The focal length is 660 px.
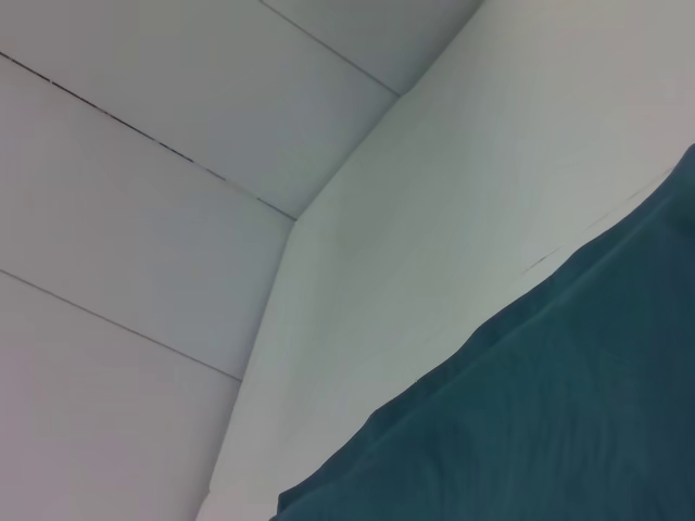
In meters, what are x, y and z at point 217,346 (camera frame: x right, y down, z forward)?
(-0.240, 0.147, 1.159)

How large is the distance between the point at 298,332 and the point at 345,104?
414 millimetres

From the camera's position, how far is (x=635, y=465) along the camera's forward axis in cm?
33.4

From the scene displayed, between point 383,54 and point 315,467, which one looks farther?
point 383,54

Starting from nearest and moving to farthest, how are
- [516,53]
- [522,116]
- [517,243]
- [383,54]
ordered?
[517,243], [522,116], [516,53], [383,54]

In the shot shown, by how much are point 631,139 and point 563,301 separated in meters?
0.13

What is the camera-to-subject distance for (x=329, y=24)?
1022 millimetres

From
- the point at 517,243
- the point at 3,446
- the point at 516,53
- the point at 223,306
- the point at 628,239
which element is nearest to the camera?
the point at 628,239

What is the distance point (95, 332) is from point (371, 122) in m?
0.58

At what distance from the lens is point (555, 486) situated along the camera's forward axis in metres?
0.38

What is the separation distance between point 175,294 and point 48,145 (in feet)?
1.13

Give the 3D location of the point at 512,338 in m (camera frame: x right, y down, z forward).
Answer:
(0.116, 0.055, 0.484)

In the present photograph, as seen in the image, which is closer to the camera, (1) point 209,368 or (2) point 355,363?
(2) point 355,363

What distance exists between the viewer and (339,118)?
116.0cm

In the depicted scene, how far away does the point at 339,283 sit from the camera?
0.91m

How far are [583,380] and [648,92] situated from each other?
8.93 inches

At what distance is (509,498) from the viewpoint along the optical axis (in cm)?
40.5

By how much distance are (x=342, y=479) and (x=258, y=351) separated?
1.768 feet

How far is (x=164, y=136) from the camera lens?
1.26 meters

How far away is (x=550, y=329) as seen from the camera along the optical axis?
1.473ft

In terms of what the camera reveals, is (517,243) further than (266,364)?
No

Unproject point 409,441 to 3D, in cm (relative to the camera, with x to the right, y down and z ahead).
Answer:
(4.6, 14.6, 54.2)

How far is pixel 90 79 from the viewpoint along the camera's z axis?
3.874 ft
